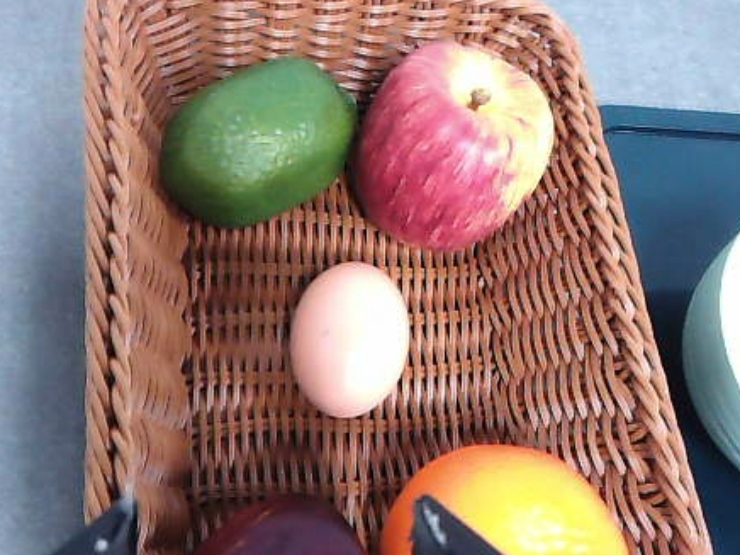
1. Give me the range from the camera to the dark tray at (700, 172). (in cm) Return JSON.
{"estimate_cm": 39.0}
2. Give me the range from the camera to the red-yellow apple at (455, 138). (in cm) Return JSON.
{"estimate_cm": 26.9}
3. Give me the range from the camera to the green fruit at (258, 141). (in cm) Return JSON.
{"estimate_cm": 27.3}
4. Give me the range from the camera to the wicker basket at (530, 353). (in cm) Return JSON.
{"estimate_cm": 31.0}
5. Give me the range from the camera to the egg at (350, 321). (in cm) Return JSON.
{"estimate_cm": 27.2}
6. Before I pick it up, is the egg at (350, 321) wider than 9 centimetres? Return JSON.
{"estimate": false}
